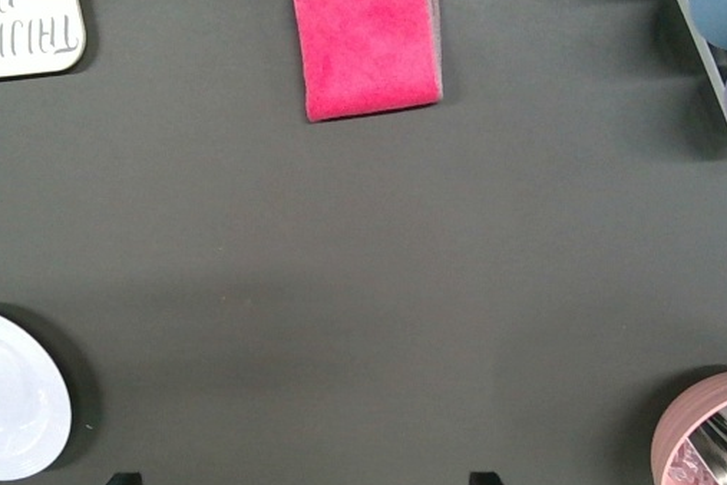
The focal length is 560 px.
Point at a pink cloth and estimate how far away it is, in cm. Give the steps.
Pixel: (367, 20)
Opposite edges: (301, 44), (438, 28)
Span in the image = √((438 - 301)² + (44 - 28)²) = 138 px
Physical span ≈ 11.7 cm
Depth = focal length · physical span / span in the image = 560 · 11.7 / 138 = 47.5 cm
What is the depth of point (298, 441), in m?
0.626
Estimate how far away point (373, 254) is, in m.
0.552
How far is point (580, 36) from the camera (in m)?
0.474
